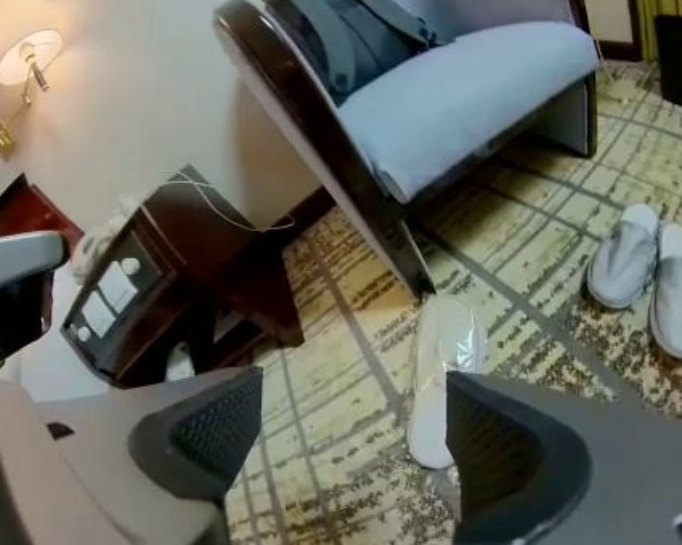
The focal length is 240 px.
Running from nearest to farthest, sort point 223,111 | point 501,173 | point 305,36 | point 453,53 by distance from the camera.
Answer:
point 453,53 → point 305,36 → point 501,173 → point 223,111

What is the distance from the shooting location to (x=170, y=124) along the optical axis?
0.64m

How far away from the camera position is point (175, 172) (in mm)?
738

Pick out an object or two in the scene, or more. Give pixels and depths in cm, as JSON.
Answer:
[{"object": "blue-grey armchair", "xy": [464, 92], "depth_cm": 27.7}, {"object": "wrapped slipper", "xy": [438, 371], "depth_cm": 37.4}]

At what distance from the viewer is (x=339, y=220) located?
3.037ft

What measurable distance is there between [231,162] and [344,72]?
21.08 inches

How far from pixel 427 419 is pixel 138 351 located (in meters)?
0.66

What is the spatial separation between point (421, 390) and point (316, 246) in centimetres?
64.5

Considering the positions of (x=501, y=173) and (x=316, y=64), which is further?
(x=501, y=173)

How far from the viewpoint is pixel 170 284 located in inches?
17.47

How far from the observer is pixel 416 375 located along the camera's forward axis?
40.2cm

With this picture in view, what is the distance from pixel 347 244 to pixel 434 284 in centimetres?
37.6

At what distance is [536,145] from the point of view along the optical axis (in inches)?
22.57

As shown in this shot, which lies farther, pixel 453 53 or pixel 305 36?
pixel 305 36

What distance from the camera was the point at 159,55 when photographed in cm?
50.2

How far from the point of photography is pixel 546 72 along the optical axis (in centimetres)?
25.3

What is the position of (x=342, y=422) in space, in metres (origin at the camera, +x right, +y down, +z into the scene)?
(0.001, 0.310, 0.466)

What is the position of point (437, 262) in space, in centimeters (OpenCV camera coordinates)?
(23.5, -2.3, 56.7)
